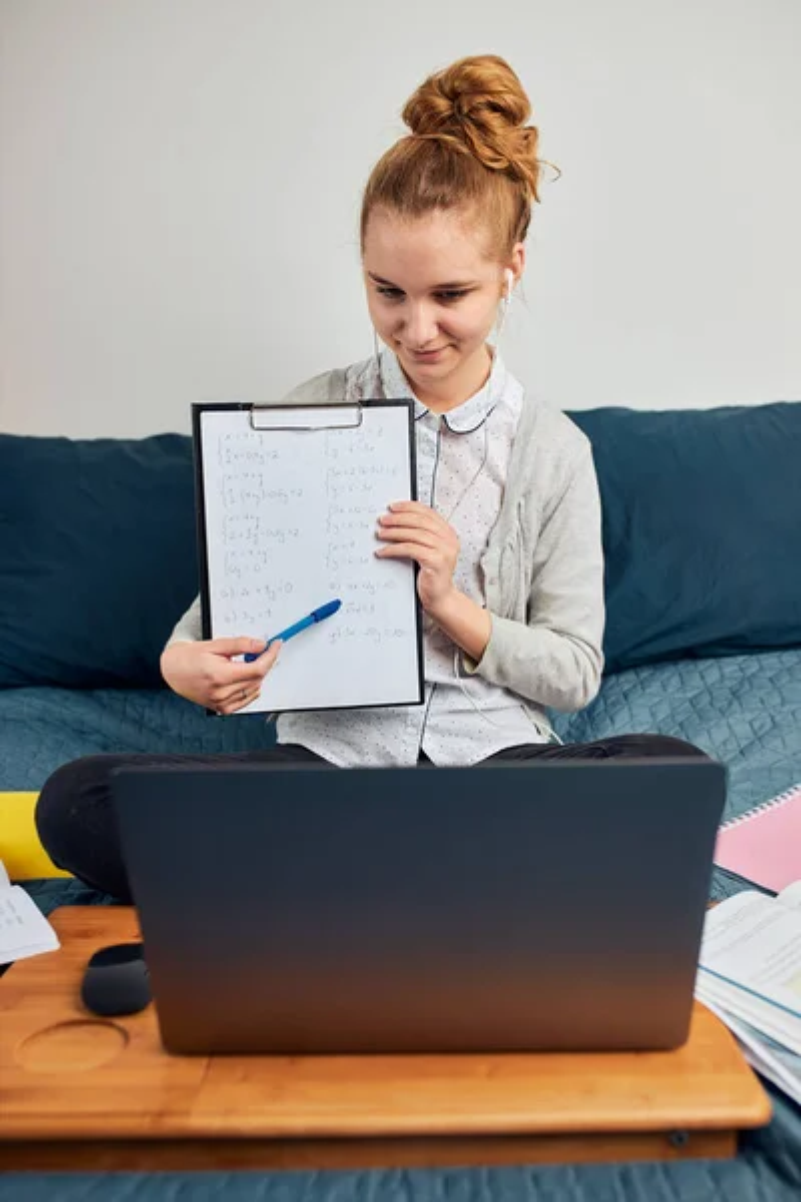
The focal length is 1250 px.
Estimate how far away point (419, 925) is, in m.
0.74
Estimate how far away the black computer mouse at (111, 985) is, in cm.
88.2
